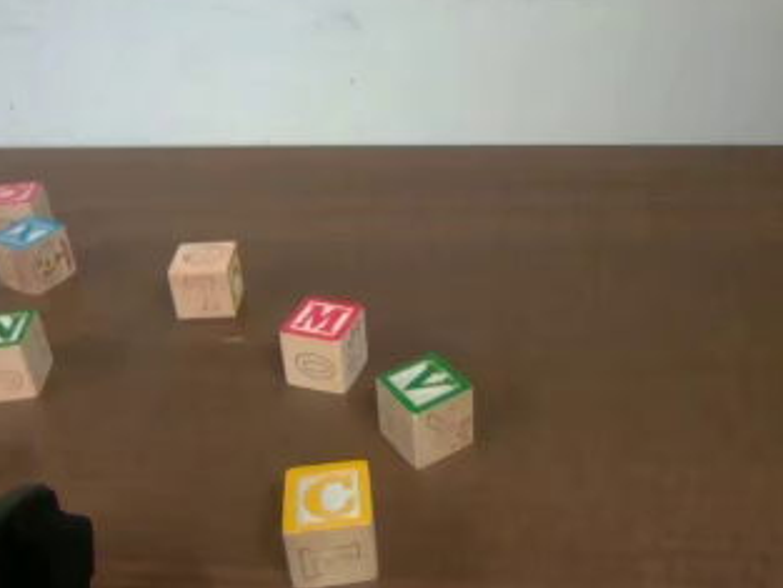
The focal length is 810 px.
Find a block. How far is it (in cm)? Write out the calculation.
Location: (328, 516)
Edge pixels: (322, 467), (335, 584)
Size in pixels = sqrt((335 - 322)**2 + (584 - 467)**2) = 118 px
Real size ~ 4.1 cm
Distance from the camera = focal length * real size / size in pixels = 810 * 4.1 / 118 = 28.1 cm
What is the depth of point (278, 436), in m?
0.355
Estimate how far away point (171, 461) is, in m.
0.342
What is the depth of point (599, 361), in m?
0.398
